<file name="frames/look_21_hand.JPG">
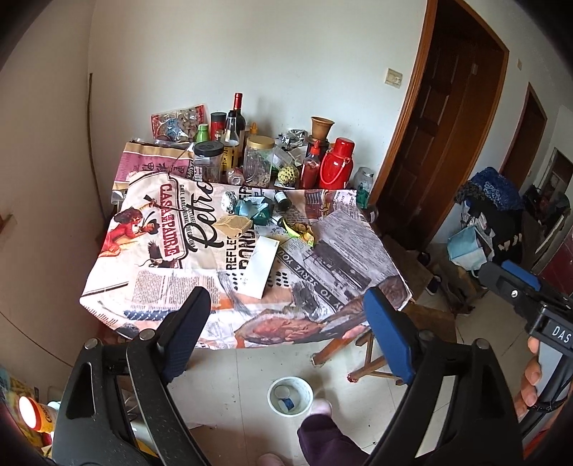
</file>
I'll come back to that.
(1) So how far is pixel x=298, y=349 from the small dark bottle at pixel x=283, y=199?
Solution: 81.4 cm
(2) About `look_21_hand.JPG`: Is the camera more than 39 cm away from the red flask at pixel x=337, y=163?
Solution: yes
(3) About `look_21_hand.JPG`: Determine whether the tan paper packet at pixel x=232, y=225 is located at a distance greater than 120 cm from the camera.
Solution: no
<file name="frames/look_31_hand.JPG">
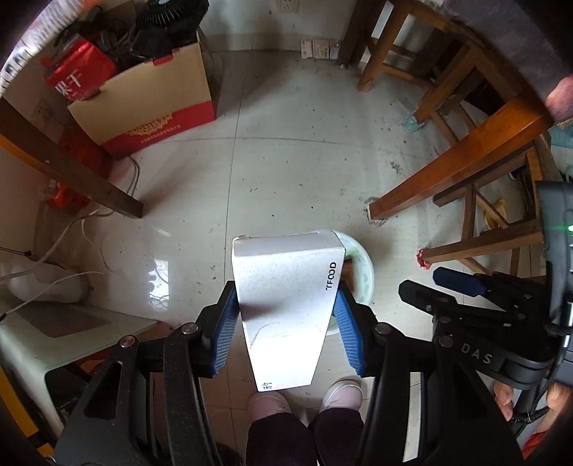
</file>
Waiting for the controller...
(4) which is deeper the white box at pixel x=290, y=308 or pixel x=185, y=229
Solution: pixel x=185, y=229
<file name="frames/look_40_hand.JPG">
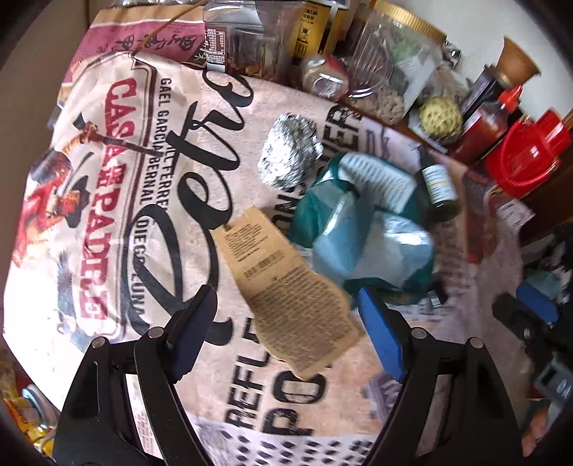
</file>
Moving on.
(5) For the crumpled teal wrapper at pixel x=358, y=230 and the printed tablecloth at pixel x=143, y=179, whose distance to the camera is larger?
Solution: the printed tablecloth
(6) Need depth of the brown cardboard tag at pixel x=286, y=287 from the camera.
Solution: 11.2 cm
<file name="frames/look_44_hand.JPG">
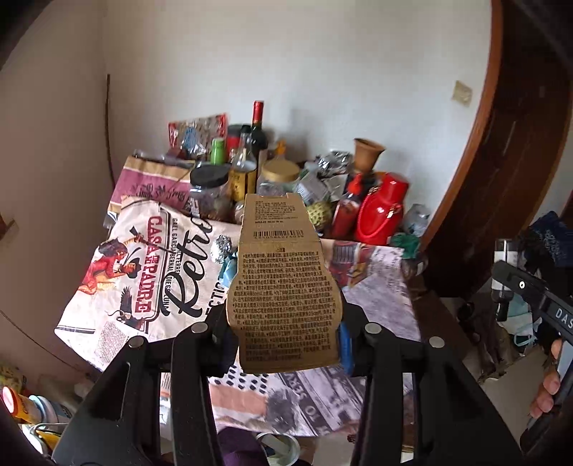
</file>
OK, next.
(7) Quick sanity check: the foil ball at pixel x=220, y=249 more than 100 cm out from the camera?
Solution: no
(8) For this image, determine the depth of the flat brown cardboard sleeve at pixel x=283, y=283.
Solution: 9.4 cm
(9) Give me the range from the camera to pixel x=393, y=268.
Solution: 50.6 cm
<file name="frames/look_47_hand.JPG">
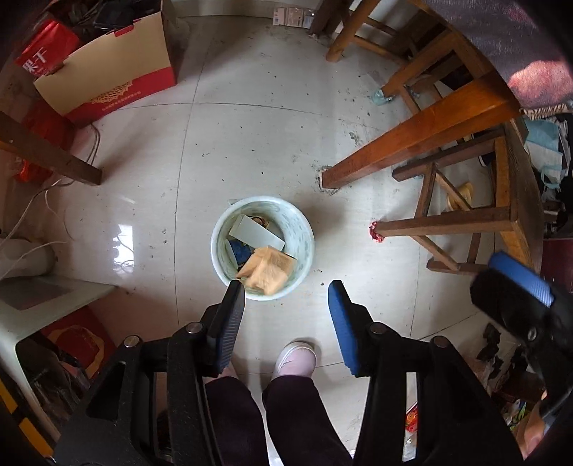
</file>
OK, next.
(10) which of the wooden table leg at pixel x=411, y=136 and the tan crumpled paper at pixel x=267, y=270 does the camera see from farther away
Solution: the tan crumpled paper
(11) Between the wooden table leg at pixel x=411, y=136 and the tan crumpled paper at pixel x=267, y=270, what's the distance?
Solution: 32.8 cm
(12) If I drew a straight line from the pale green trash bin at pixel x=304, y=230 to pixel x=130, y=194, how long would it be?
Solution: 45.8 cm
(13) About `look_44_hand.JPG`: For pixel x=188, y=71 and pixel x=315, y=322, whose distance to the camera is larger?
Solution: pixel x=188, y=71
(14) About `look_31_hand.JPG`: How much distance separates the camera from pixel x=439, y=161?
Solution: 29.2 cm
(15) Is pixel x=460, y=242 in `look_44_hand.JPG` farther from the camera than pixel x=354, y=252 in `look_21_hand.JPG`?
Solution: yes
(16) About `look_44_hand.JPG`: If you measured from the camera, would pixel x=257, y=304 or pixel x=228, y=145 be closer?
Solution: pixel x=257, y=304
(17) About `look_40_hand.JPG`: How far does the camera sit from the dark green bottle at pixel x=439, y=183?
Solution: 17.4 cm
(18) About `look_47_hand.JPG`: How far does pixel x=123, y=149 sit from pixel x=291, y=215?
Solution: 51.6 cm
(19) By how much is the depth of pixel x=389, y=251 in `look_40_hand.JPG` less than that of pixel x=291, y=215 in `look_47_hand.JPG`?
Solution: 28.8 cm
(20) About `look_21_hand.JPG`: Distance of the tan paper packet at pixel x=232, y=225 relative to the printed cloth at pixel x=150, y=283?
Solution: 23.1 cm
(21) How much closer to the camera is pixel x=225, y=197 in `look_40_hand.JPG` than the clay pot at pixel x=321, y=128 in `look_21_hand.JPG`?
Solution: 52.9 cm
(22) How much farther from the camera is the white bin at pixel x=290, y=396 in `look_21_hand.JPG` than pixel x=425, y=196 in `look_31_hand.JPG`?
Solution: 44.5 cm
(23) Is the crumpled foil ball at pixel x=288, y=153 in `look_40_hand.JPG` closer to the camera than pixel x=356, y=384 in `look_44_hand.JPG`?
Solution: yes
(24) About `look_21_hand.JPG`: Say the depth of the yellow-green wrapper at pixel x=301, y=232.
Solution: 54.2 cm
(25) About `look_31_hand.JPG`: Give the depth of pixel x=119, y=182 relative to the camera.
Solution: 52.9 cm
